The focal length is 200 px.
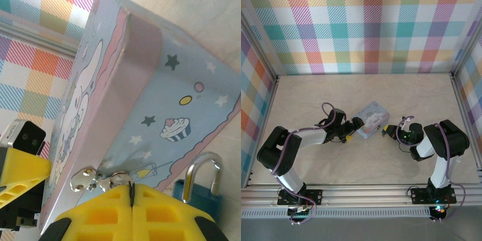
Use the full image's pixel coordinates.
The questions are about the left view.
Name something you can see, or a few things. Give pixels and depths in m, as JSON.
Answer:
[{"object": "tin", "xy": [181, 100], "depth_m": 0.094}]

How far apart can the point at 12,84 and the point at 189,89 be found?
2.544ft

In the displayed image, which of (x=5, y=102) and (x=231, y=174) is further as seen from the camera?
(x=5, y=102)

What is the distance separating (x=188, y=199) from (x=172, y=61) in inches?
3.03

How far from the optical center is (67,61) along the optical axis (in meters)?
0.826

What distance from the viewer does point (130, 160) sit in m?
0.118

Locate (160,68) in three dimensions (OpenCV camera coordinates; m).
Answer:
(0.017, -0.021, 0.080)

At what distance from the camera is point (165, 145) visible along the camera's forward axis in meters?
0.117

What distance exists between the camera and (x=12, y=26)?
28.73 inches

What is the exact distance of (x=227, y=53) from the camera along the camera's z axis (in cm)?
12.1

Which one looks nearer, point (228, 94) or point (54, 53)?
point (228, 94)

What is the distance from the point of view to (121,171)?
123 mm

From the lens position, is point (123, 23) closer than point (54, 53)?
Yes

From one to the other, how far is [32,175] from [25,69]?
69.1 centimetres

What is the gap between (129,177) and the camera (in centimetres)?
12.7

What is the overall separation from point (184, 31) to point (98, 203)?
15.6 cm

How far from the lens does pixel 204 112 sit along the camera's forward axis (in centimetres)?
10.3

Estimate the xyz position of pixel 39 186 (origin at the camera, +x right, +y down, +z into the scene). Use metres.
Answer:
(-0.108, 0.089, 0.267)
